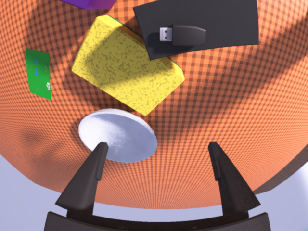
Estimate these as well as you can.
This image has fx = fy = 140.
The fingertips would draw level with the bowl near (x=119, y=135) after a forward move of 0.09 m.
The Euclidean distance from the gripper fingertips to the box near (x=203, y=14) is 0.10 m.
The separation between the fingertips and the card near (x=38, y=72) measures 0.21 m.
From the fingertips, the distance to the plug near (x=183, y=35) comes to 0.08 m.
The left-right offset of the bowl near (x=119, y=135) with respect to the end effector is 0.07 m left.
